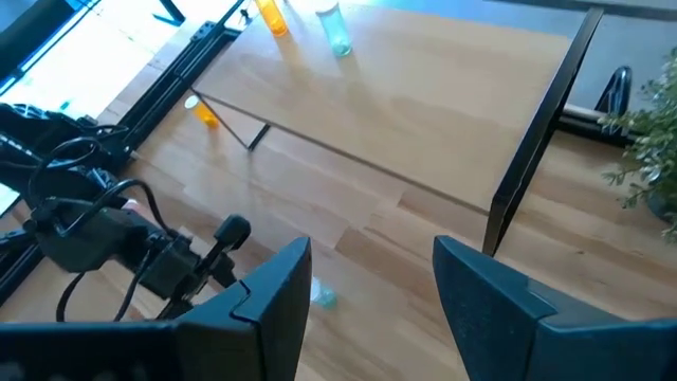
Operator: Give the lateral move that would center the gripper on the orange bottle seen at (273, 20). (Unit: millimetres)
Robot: Left: 104 mm.
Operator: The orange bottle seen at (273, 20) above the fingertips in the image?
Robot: Yes.
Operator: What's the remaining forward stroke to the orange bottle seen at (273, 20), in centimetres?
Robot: 38.6 cm.
